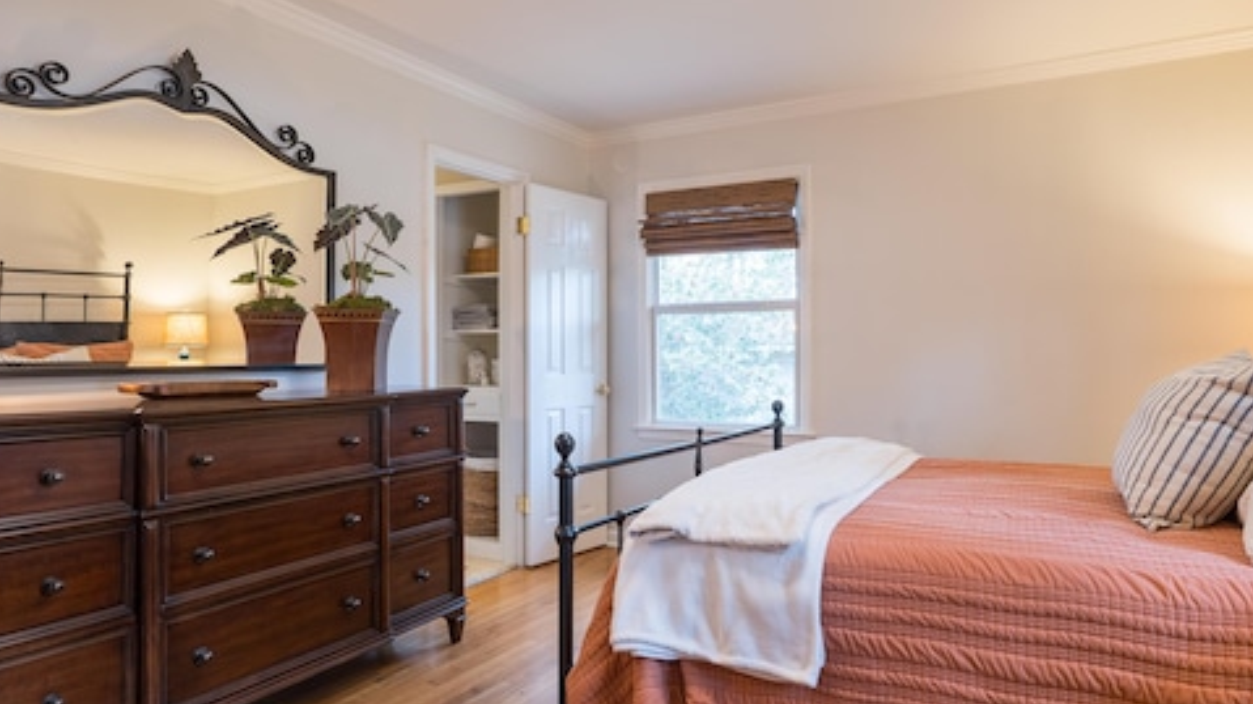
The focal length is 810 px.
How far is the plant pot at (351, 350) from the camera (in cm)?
281.6
